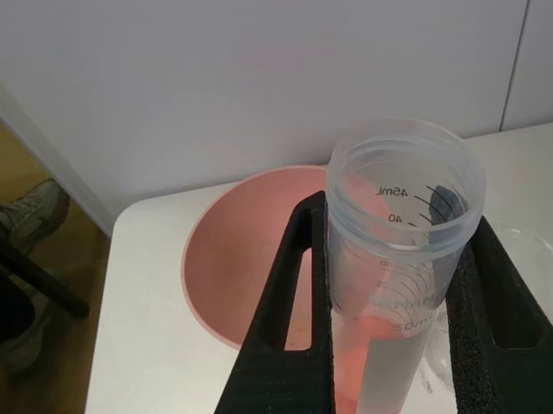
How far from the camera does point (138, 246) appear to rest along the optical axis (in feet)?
1.490

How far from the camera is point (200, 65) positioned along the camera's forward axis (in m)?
0.366

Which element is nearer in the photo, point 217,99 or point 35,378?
point 217,99

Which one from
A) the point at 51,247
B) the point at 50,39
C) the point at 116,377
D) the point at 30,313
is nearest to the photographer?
the point at 50,39

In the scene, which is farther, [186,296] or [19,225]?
[19,225]

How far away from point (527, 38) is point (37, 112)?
395 millimetres

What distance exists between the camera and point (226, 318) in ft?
1.121

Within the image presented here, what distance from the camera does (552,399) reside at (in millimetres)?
62

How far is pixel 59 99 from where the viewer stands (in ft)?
1.260

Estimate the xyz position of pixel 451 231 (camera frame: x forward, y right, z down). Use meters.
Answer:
(0.089, 0.035, 0.005)

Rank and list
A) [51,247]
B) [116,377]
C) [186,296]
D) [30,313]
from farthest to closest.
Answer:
1. [51,247]
2. [30,313]
3. [116,377]
4. [186,296]

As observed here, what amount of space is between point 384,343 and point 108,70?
32.1cm

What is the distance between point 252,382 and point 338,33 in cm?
32.1

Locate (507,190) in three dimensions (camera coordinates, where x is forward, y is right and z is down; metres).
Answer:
(0.397, 0.209, -0.015)

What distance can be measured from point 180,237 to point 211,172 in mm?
68

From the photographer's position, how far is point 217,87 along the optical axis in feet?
1.255

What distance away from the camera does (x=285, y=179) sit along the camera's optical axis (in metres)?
0.369

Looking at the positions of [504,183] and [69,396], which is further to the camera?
[69,396]

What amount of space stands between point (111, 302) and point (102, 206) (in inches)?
4.27

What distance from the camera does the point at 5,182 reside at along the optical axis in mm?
1648

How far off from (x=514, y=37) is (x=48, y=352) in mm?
1328

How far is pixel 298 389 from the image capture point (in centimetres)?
7.2

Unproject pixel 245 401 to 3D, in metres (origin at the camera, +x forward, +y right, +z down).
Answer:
(0.071, -0.004, 0.030)
